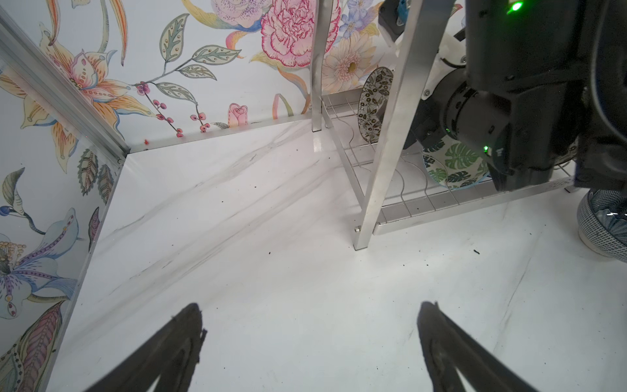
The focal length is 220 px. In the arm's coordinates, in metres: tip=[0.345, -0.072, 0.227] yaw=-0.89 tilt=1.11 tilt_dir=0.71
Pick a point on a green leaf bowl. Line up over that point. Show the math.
Green leaf bowl: pixel (455, 165)
Where the gripper would land: (318, 349)
Offset right in the picture ≈ 0.236 m
Offset up in the picture ≈ 0.232 m
Picture right, in the arm's axes = (cos(yaw), sin(yaw)) = (cos(-0.89), sin(-0.89)) = (0.629, -0.777)
Picture up, in the arm's axes = (-sin(yaw), cos(yaw)) = (0.777, 0.629)
Move = offset right × picture right + offset up × picture up = 0.236 × (0.629, -0.777) + 0.232 × (0.777, 0.629) = (0.329, -0.037) m
Goal = tip + move = (0.345, -0.072) + (0.329, -0.037) = (0.674, -0.109) m
Length of the move = √(0.329² + (-0.037)²) = 0.331 m
Lined up to begin with (within 0.02 m)? 0.331 ≥ 0.02, so no
